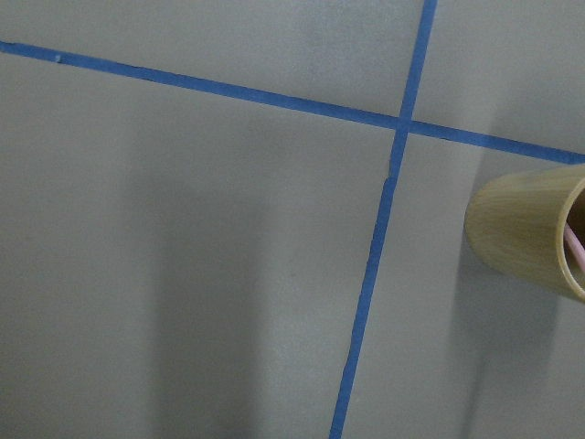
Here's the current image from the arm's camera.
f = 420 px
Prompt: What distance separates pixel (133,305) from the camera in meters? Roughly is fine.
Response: 0.36 m.

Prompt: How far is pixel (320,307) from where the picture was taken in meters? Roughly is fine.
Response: 0.35 m.

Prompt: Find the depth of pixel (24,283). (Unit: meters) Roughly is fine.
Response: 0.36 m.

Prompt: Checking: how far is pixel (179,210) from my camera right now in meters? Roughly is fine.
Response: 0.35 m.

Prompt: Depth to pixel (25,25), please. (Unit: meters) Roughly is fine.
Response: 0.35 m.

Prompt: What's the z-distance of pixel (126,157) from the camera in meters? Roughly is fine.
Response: 0.35 m.

